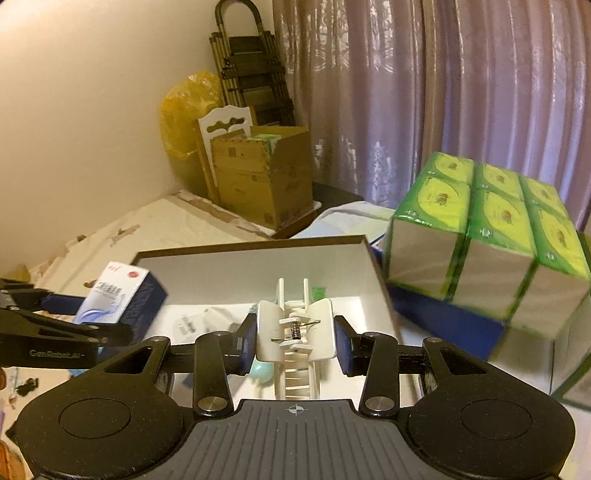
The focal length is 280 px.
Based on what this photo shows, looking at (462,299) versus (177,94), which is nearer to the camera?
(462,299)

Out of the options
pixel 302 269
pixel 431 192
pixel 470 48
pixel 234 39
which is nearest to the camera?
pixel 431 192

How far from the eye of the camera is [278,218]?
1.23 m

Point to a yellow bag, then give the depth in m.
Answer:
[186, 119], 1.286 m

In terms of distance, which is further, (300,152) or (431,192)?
(300,152)

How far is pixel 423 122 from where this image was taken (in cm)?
118.6

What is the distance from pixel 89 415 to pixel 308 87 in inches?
74.34

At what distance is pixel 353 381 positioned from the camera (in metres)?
0.32

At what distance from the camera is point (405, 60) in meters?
1.12

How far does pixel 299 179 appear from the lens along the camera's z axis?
124.0cm

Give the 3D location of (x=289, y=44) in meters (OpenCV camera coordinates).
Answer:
(-0.041, -1.292, 1.563)

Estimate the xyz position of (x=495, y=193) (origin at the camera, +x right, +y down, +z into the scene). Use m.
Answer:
(0.263, -0.065, 0.308)

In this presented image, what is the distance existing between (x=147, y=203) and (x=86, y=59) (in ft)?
3.11

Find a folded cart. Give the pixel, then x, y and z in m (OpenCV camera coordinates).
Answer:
[250,65], at (-0.278, -1.103, 1.553)

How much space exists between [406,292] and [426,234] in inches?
4.57

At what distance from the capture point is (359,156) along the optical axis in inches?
63.39

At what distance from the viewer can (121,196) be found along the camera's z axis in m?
1.41

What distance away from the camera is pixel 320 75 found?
1.50 m

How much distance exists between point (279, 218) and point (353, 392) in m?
0.98

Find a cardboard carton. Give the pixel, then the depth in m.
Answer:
[262,180], 1.143 m
